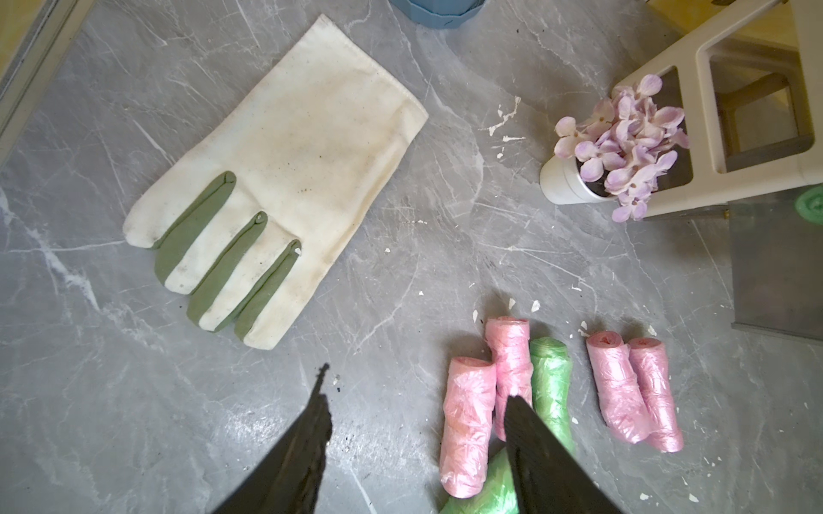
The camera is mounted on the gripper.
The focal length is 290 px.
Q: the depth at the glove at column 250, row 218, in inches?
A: About 9.1 in.
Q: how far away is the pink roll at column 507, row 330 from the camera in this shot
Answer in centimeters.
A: About 25.9 cm.
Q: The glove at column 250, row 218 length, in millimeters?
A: About 246 mm.
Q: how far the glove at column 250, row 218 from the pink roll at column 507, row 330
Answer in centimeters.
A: About 23.5 cm.
